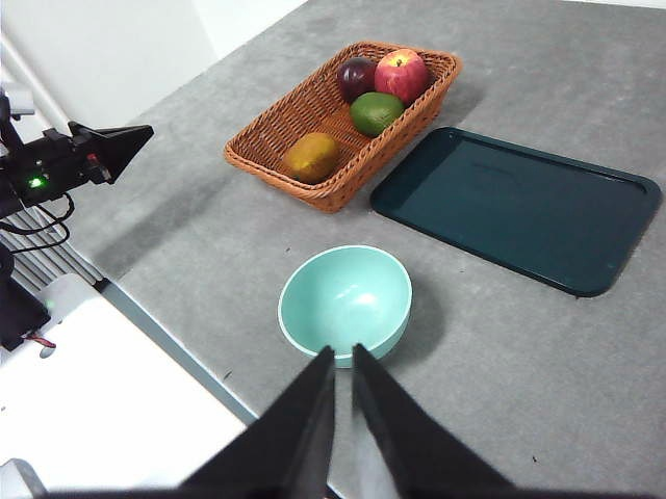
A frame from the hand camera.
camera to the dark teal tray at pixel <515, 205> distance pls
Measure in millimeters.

~499 mm

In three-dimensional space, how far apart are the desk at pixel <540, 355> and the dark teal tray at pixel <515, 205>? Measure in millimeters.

~173 mm

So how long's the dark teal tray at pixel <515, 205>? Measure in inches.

~10.6 in

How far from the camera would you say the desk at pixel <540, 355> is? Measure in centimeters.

~39.3 cm

